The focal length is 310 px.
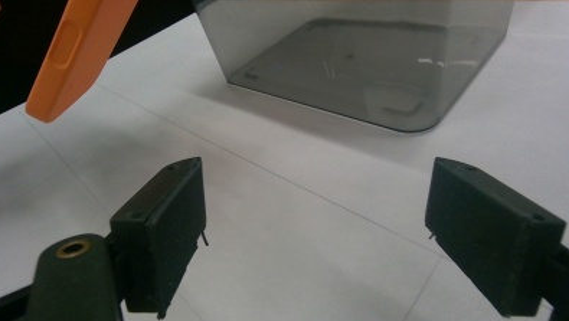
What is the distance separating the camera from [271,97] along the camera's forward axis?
0.291 meters

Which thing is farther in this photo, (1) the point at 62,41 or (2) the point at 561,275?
(1) the point at 62,41

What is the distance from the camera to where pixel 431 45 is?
0.167 m

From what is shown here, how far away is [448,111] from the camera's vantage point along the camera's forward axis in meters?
0.216

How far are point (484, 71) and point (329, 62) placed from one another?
12.6 cm

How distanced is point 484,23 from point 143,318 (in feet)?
0.898

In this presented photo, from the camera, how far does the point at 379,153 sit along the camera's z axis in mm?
205

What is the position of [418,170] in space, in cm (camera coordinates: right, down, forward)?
(8.0, 0.6, 18.6)

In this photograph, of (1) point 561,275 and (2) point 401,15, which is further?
(2) point 401,15

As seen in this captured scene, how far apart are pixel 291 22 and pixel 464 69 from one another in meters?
0.121

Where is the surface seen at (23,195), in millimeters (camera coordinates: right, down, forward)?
(-231, 31, 278)

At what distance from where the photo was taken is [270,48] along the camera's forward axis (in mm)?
246

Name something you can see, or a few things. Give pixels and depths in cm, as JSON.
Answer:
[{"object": "box", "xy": [357, 59], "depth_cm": 19.8}]

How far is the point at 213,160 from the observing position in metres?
0.245

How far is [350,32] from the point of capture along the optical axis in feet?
0.615

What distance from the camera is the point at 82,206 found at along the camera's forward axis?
245mm

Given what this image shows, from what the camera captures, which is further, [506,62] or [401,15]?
[506,62]

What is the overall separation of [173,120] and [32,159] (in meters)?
0.156
